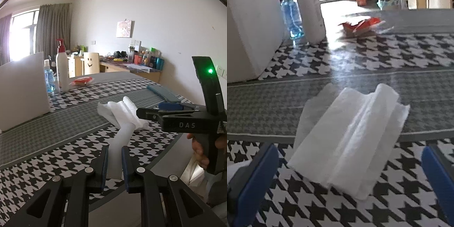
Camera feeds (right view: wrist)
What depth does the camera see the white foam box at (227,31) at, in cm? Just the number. 25
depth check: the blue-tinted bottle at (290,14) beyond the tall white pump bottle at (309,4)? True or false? True.
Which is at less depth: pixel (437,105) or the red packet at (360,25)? pixel (437,105)
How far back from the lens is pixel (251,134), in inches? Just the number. 9
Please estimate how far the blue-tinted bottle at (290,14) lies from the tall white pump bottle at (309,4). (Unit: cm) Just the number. 8
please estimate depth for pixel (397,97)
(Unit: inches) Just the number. 8
